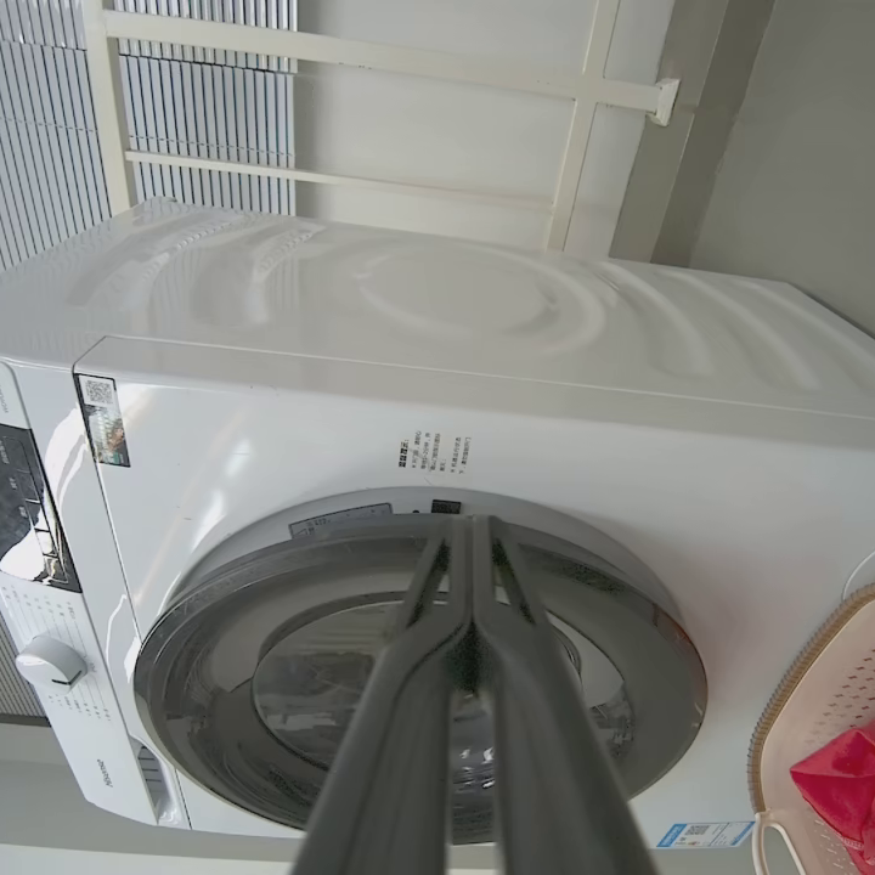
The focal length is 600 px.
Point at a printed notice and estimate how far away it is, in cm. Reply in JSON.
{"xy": [434, 451], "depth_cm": 38.5}
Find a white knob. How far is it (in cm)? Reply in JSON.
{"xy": [50, 664], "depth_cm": 48.4}
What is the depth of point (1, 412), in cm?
37.3
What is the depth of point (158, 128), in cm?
104.5
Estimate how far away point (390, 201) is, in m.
1.122
